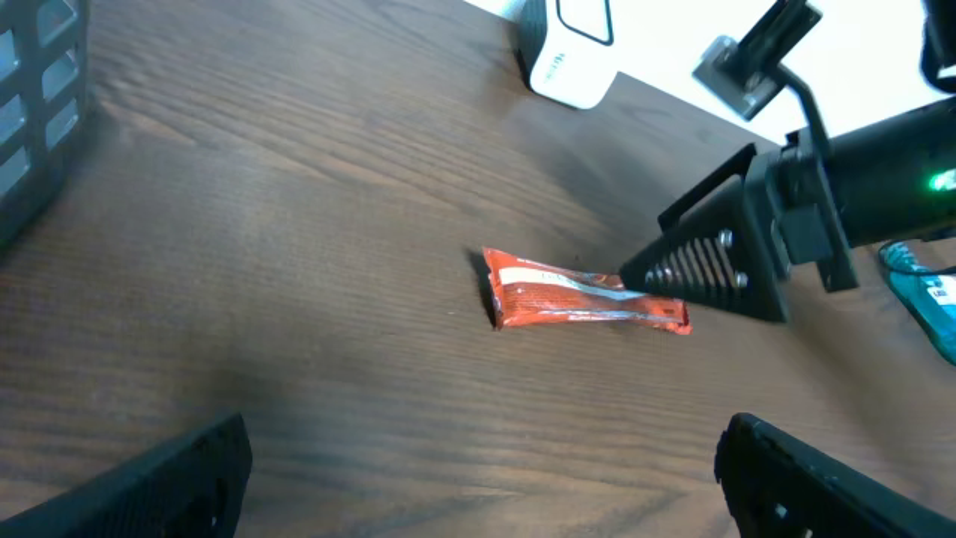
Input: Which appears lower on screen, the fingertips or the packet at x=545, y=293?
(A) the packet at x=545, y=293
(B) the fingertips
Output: (B) the fingertips
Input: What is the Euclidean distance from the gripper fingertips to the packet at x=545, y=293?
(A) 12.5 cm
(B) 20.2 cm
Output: (B) 20.2 cm
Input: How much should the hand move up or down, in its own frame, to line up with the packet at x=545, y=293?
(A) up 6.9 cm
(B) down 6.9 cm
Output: (B) down 6.9 cm
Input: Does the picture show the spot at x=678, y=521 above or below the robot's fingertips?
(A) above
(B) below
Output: (B) below
